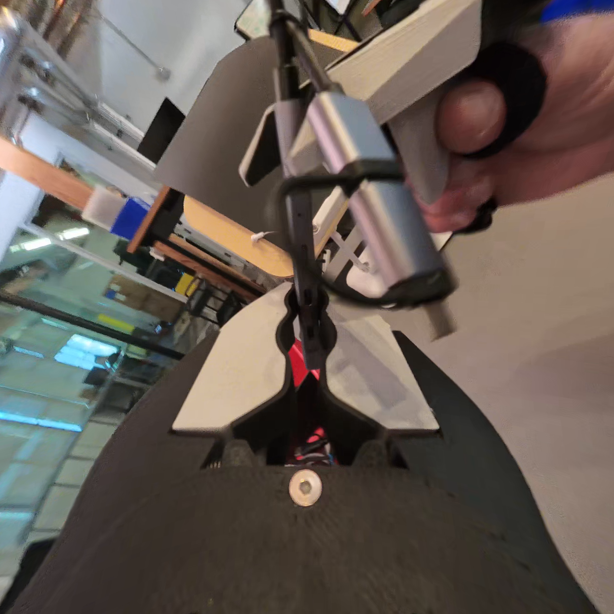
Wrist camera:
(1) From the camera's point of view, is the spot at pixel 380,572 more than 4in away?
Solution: no
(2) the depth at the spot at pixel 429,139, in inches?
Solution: About 3.8in from the camera.
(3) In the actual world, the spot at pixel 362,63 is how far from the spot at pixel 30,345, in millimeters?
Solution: Estimated: 6324mm.
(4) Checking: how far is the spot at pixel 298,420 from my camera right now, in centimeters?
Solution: It's 38.3cm away.
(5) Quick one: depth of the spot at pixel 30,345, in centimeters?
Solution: I'd say 432.9cm.
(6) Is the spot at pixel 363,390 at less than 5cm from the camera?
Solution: no
